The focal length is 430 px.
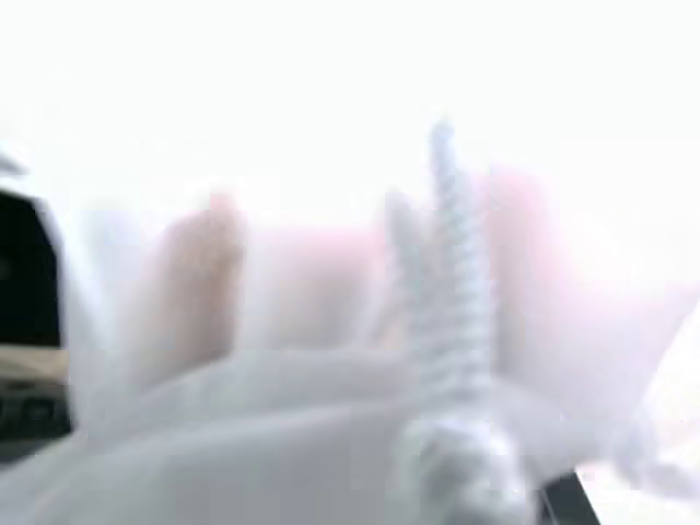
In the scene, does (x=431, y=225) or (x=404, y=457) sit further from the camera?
(x=431, y=225)

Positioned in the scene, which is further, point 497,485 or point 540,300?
point 540,300

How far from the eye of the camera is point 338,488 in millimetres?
131

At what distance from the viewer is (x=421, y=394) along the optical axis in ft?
0.353

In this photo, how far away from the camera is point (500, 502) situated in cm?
12.3

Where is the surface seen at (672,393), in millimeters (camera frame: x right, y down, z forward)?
(123, 49, 159)

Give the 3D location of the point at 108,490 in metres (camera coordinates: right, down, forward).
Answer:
(-0.055, 0.053, 0.100)

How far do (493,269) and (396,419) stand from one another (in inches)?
2.35

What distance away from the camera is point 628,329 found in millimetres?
146

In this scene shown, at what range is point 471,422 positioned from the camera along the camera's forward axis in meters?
0.103

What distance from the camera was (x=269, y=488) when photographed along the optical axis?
0.508 feet

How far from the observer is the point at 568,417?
130mm

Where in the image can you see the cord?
[459,264]

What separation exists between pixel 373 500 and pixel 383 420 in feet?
0.077

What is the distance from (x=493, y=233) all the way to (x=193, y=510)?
132 mm

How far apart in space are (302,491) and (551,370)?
0.090m

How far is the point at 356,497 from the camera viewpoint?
12.1 centimetres
